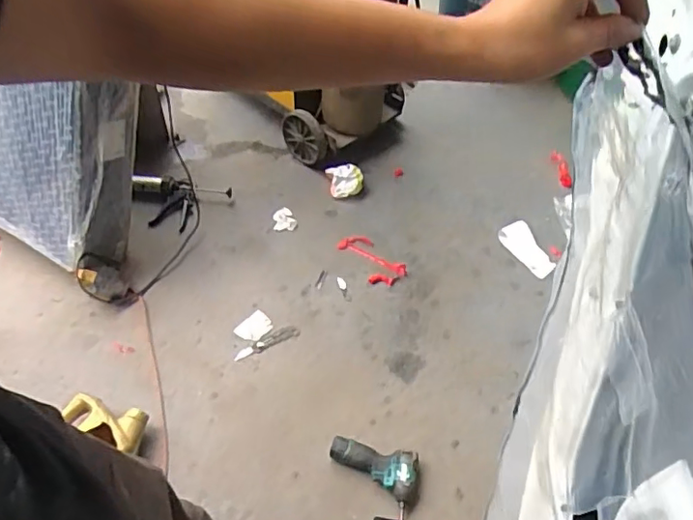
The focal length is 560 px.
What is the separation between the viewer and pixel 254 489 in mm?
1285

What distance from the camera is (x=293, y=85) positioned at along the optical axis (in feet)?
1.281

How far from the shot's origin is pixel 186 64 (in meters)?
0.365

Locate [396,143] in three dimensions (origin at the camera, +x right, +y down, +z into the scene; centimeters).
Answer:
(19.3, -44.4, 212.5)

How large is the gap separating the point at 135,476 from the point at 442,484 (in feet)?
2.855

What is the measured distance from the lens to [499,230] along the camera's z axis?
1804 millimetres

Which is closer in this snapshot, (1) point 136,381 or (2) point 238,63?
(2) point 238,63

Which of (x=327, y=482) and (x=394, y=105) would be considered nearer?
(x=327, y=482)

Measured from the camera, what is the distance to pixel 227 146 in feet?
6.723

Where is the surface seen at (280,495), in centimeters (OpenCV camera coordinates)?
(-14.9, 53.7, 128.3)

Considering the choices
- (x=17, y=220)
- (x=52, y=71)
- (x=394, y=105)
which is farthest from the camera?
(x=394, y=105)

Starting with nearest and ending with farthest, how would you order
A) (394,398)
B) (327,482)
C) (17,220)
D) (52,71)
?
(52,71) < (327,482) < (394,398) < (17,220)

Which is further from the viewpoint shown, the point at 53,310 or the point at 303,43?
the point at 53,310

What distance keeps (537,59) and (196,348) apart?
4.274 ft

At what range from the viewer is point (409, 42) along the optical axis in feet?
1.189

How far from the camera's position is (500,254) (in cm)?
176.1

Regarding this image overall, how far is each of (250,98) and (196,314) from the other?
0.867m

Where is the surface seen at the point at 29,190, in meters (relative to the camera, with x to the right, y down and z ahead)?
(-0.847, -0.185, 1.537)

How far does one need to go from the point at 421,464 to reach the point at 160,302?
0.843m

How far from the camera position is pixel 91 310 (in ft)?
5.135

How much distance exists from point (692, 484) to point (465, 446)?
99.4cm

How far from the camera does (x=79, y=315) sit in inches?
61.58

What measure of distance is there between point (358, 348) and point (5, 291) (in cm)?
99.9
